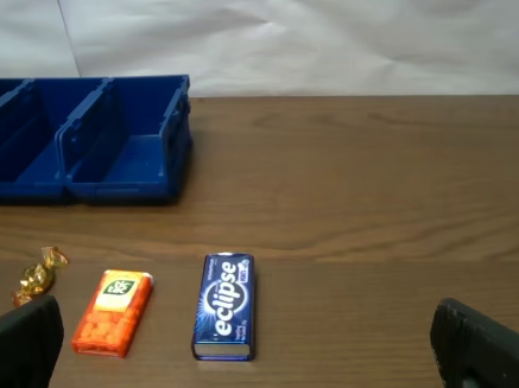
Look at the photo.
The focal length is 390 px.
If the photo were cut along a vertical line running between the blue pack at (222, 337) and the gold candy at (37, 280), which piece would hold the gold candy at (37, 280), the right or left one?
Left
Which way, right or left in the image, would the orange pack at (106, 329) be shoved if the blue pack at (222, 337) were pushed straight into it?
Left
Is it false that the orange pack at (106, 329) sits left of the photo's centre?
No
